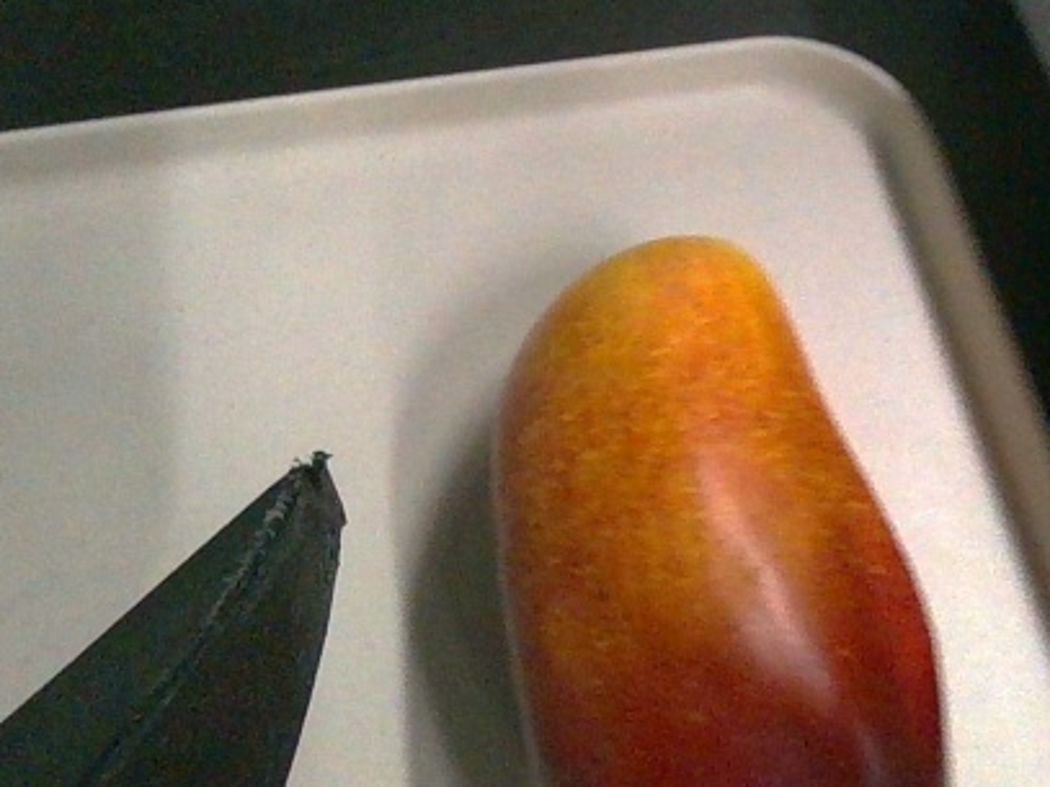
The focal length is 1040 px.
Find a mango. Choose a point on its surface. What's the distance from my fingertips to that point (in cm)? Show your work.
Where the fingertips would meet: at (759, 506), depth ≈ 10.0 cm
Mango: at (708, 584), depth ≈ 13.1 cm
Forward = object depth - fingertip depth = 13.1 - 10.0 = 3.1 cm
Right of the fingertips ≈ -0.4 cm
Down from the fingertips ≈ 1.7 cm
Straight-line distance = √(forward² + right² + down²) = √(3.1² + (-0.4)² + 1.7²) = 3.6 cm
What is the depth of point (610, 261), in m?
0.172
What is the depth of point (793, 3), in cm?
25.9
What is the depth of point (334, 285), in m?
0.216
